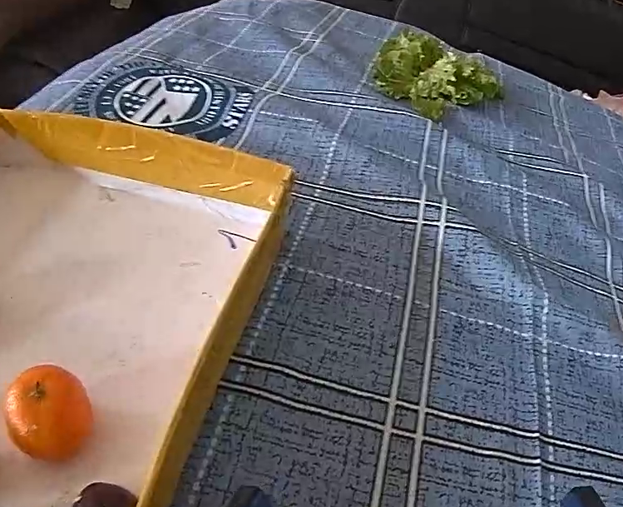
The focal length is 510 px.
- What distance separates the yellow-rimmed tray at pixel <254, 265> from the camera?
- approximately 23.5 cm
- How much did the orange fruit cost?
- Can't tell from the photo.
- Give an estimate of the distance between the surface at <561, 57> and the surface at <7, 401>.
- approximately 158.6 cm
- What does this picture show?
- A yellow-sided tray with an orange citrus fruit and part of a dark object in it sits on a blue-grey patterned cloth, with some leafy greens lying farther back.
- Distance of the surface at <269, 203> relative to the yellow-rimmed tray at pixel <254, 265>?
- approximately 7.5 cm
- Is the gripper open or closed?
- The gripper looks open, with its two dark tips set well apart at the bottom edge.
